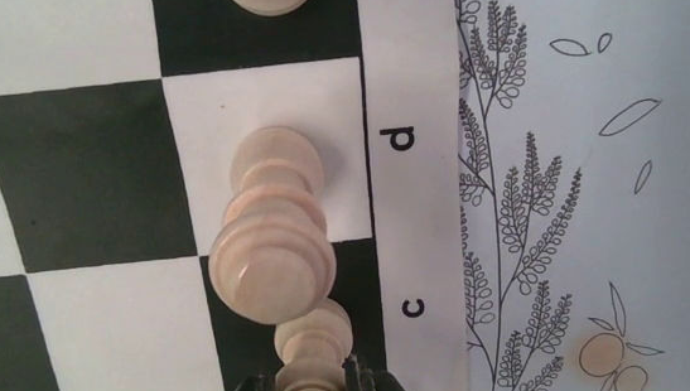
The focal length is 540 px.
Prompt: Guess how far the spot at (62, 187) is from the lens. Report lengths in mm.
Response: approximately 105 millimetres

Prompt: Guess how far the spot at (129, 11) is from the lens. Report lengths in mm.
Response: approximately 98 millimetres

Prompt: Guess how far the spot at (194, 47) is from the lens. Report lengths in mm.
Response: approximately 101 millimetres

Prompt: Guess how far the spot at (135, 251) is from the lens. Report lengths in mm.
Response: approximately 110 millimetres

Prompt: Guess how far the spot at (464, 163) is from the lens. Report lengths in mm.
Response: approximately 114 millimetres

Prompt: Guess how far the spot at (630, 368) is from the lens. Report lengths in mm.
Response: approximately 130 millimetres

